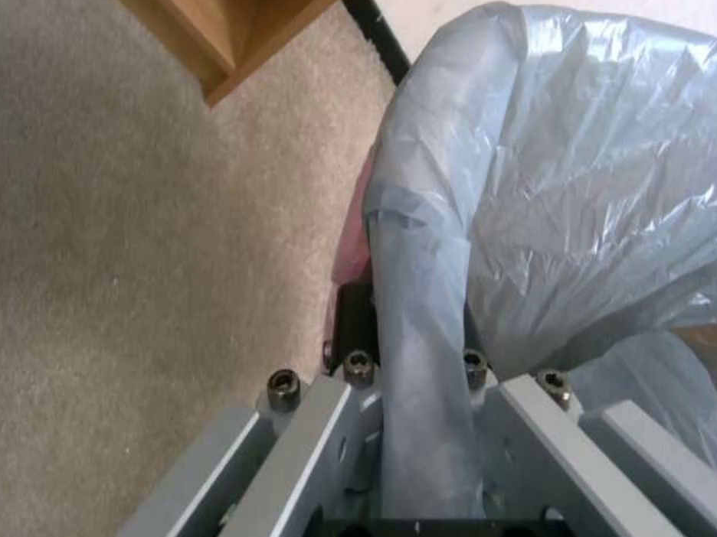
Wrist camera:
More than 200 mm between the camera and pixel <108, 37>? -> yes
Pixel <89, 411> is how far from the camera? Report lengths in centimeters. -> 33.5 cm
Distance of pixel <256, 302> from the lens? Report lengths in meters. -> 0.488 m
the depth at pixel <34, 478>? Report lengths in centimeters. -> 30.2 cm
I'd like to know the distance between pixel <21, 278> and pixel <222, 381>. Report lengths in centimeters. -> 20.2 cm
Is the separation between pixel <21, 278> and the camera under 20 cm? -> no
